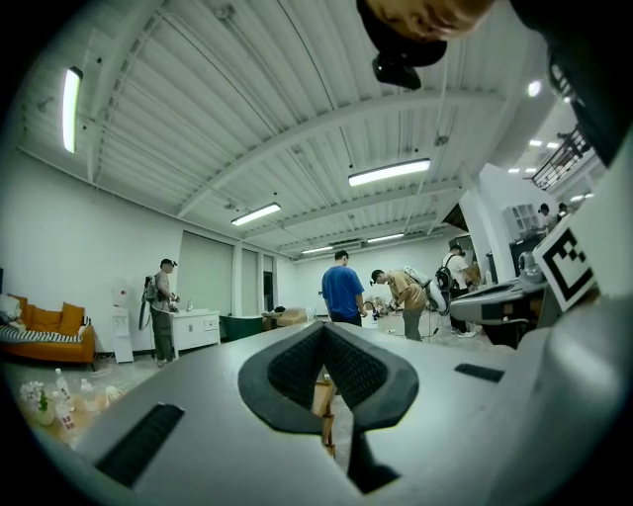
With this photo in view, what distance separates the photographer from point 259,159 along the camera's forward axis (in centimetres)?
152.1

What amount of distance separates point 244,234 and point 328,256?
2.75 m

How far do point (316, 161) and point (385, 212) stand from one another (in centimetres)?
233.6

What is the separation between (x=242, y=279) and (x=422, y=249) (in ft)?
18.99

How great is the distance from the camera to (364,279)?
197.83 inches

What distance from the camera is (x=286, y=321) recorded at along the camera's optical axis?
11.611 ft

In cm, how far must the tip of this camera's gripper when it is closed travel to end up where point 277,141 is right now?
184.2

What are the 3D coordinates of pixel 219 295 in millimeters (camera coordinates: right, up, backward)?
(-2497, -1115, -3184)

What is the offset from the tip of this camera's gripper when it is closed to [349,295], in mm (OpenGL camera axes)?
(327, -460, -1565)

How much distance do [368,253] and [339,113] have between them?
4482 millimetres

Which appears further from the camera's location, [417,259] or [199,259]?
[417,259]

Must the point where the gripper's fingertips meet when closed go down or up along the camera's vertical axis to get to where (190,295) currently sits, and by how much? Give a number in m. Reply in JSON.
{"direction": "down", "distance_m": 0.905}

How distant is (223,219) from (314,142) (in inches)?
107.71

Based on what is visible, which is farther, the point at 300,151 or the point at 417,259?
the point at 417,259

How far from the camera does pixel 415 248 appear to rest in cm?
457.2

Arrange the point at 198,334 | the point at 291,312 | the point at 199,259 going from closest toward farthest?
the point at 198,334, the point at 199,259, the point at 291,312

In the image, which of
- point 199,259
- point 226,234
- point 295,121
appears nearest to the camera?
point 295,121

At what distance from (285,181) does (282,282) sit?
3698 millimetres

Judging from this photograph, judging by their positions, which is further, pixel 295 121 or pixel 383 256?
pixel 383 256

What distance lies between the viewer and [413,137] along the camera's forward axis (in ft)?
4.85

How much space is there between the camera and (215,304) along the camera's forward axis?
119.32 inches

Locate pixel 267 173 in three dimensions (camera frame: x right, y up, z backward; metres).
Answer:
(-0.787, 1.149, -2.003)

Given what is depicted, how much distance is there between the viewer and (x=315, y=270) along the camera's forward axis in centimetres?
522.9

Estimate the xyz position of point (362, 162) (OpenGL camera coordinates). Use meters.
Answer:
(0.608, 1.289, -1.954)

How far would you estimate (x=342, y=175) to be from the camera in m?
2.20

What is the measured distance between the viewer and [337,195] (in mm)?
2703

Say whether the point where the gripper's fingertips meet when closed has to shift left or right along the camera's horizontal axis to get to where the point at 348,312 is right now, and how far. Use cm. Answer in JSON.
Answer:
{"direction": "right", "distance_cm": 31.3}
